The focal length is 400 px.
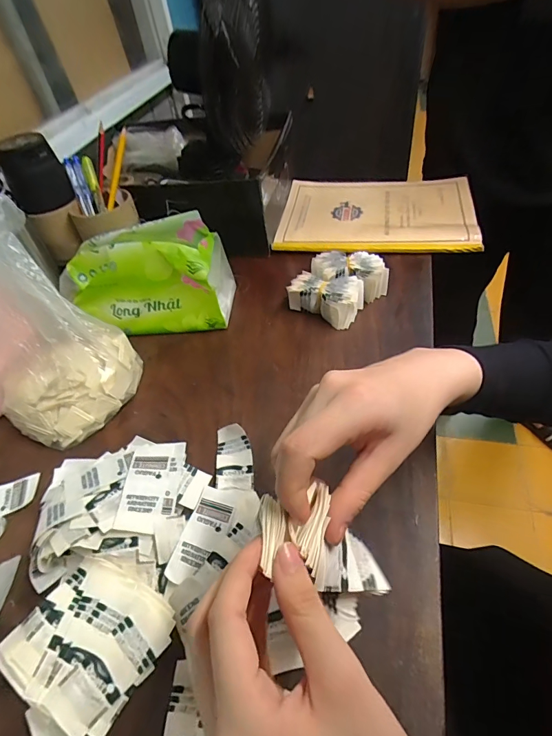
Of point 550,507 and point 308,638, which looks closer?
point 308,638

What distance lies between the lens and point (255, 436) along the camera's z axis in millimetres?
390

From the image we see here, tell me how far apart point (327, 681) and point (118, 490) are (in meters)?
0.24

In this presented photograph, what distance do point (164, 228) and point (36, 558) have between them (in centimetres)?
35.5

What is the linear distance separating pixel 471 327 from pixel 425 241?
59.8 centimetres

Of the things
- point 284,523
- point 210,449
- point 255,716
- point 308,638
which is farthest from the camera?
point 210,449

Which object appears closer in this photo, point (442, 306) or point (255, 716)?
point (255, 716)

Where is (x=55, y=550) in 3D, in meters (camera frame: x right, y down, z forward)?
(-0.166, 0.138, 0.302)

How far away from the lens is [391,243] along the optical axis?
22.72 inches

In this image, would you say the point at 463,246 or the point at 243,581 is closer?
the point at 243,581

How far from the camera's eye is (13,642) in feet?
0.85

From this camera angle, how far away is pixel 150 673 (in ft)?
0.89

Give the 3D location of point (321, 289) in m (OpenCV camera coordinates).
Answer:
(0.054, -0.095, 0.481)

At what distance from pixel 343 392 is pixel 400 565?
0.18 metres

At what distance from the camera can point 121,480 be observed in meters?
0.35

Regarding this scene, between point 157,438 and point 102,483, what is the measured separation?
0.234 feet

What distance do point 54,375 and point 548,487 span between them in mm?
1140

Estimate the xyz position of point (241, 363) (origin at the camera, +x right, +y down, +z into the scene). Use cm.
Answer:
(-4.0, -0.5, 46.3)

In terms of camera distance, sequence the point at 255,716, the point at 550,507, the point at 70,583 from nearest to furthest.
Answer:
1. the point at 255,716
2. the point at 70,583
3. the point at 550,507

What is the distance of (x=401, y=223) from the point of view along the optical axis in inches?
23.91

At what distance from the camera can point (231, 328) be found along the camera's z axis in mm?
506

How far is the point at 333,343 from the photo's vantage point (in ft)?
1.53

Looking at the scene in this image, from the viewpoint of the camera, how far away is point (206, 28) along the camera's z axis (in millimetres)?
460
